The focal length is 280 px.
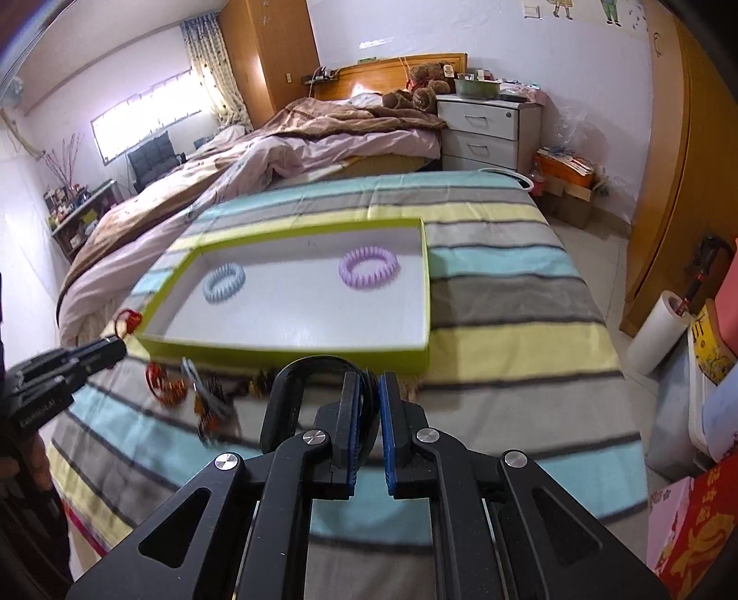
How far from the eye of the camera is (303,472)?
0.208 ft

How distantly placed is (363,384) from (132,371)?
27.2cm

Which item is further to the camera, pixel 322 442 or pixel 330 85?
pixel 330 85

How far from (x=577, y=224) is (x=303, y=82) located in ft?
7.76

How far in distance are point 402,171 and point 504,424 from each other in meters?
1.19

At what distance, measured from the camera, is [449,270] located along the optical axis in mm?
248

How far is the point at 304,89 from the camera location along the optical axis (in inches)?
74.61

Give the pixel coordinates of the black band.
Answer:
(295,383)

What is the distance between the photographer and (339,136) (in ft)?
3.18

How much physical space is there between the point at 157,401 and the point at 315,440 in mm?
214

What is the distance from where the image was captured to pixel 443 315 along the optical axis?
0.704 ft

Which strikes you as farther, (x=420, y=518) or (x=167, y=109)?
(x=167, y=109)

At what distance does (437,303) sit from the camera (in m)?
0.22

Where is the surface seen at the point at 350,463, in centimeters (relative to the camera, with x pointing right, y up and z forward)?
(-0.4, -4.3, 7.1)

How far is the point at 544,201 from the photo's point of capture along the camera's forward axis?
3.790 ft

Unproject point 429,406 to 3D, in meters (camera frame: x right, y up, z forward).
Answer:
(0.039, -0.060, 0.166)

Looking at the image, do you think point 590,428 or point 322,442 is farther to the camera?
point 590,428

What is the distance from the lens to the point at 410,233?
26.8cm
